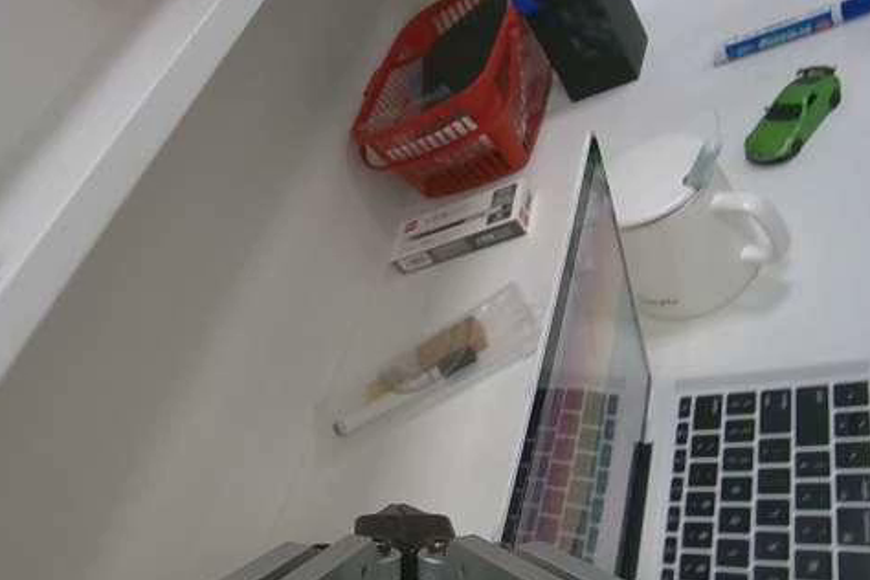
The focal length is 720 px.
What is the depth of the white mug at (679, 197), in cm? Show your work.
Physical size ≈ 11.7 cm
Edge pixels: (651, 142), (730, 299)
Size in pixels = √((730 − 651)² + (299 − 142)²) = 176 px
Distance = focal length × physical size ÷ size in pixels = 720 × 11.7 ÷ 176 = 47.9 cm
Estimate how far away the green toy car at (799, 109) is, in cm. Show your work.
Physical size ≈ 8.5 cm
Edge pixels: (755, 163), (833, 70)
Size in pixels = √((833 − 755)² + (163 − 70)²) = 121 px
Distance = focal length × physical size ÷ size in pixels = 720 × 8.5 ÷ 121 = 50.6 cm
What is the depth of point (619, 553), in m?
0.381
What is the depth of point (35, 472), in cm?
48.6
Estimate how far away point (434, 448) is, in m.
0.572
